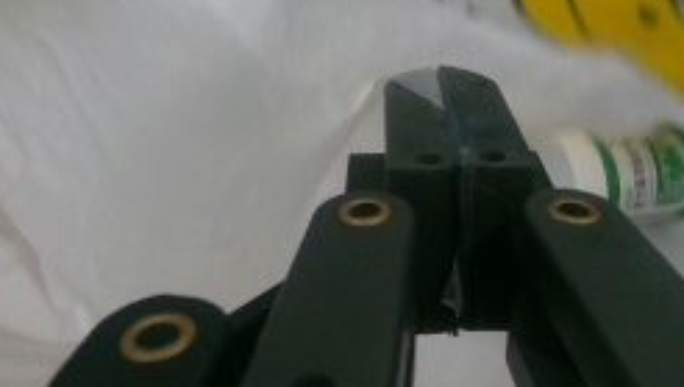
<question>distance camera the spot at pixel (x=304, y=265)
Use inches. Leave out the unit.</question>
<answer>2.8</answer>
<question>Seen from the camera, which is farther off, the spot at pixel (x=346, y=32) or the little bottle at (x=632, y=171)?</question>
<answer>spot at pixel (x=346, y=32)</answer>
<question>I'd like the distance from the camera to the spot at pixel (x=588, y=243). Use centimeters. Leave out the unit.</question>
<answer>7.2</answer>
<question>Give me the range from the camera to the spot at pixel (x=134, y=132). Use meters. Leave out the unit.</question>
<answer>0.259</answer>
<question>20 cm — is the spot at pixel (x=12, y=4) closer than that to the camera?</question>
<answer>no</answer>
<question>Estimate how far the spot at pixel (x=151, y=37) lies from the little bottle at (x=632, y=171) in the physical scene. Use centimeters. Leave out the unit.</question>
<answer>23.0</answer>
